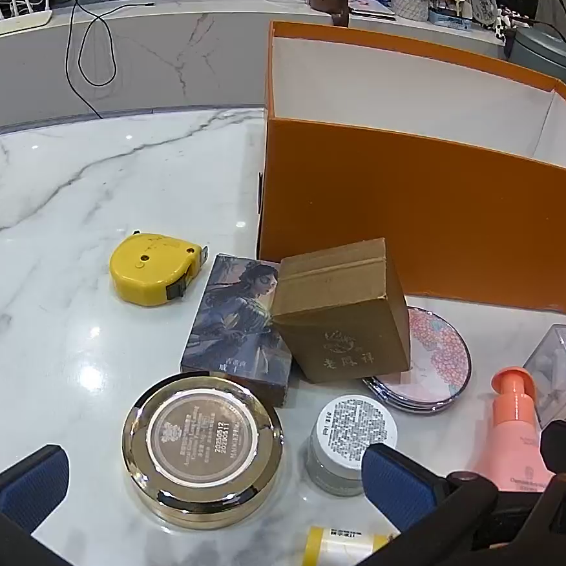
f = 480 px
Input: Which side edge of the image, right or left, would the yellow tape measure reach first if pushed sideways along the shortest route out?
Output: Left
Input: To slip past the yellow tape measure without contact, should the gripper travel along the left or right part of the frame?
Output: Right
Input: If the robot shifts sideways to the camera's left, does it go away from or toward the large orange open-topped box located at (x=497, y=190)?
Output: Away from
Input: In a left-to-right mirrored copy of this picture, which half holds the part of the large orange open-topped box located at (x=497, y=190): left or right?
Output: Left
